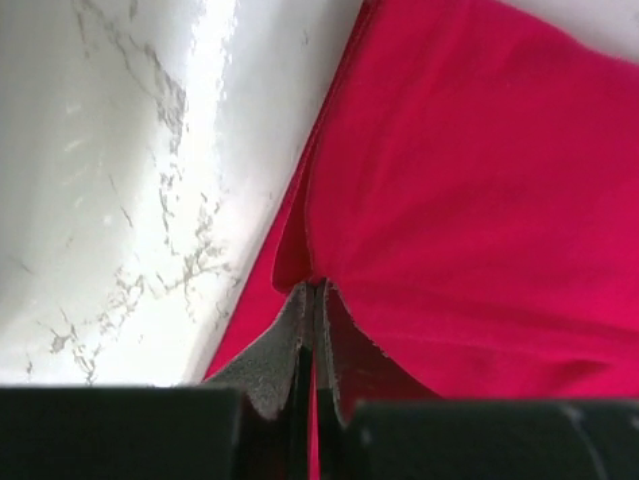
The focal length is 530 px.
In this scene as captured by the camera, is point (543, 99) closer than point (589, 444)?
No

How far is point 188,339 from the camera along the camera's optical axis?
224 millimetres

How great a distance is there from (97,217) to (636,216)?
0.186 m

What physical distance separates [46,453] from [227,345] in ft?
0.625

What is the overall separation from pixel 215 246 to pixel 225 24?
0.080m

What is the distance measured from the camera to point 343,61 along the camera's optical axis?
0.163m

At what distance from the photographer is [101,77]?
0.169 m

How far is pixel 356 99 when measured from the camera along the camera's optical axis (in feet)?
0.484

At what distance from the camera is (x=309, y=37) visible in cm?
16.2

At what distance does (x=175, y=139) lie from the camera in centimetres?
18.0

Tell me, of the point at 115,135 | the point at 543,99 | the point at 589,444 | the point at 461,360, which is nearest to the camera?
the point at 589,444

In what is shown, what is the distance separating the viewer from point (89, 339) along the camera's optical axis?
8.86 inches

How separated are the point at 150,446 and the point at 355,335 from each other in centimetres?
7.4

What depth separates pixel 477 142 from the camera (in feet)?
0.501

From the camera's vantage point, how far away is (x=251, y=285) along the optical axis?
0.204 meters

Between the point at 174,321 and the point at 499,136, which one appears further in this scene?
the point at 174,321

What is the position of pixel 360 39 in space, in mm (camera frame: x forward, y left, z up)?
(145, -11, 56)

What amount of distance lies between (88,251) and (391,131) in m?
0.127

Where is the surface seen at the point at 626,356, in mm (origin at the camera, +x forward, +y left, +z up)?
(187, -109, -42)

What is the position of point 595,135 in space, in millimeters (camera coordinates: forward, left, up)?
(158, -83, 32)

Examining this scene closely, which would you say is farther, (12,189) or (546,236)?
(12,189)

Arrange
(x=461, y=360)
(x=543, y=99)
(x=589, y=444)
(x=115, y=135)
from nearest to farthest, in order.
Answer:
(x=589, y=444)
(x=543, y=99)
(x=115, y=135)
(x=461, y=360)

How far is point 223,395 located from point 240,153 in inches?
6.05
